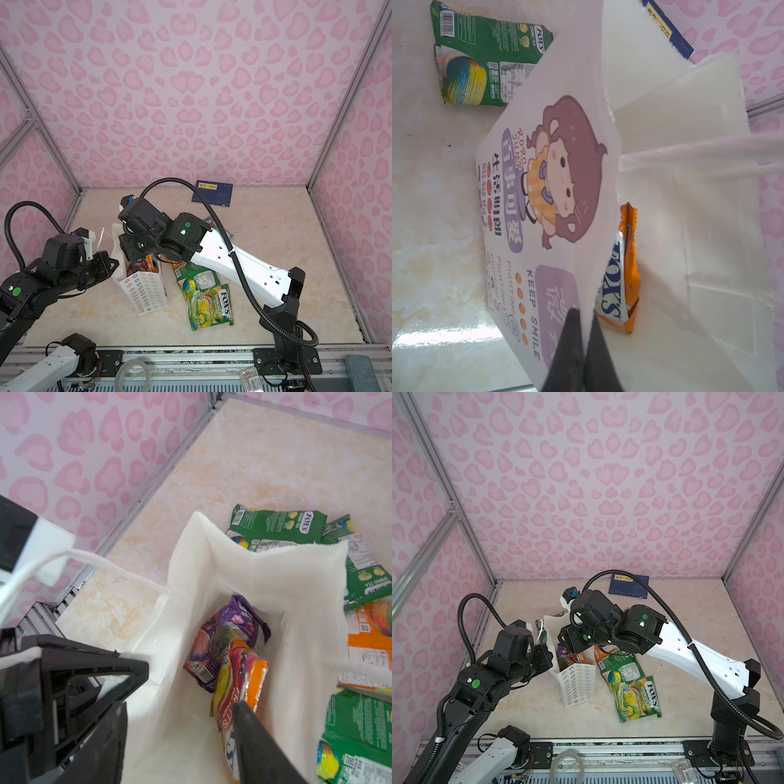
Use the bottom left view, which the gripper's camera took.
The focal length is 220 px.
my fingertips and the orange pouch seen at [381, 643], less than 20 cm apart? Answer yes or no.
No
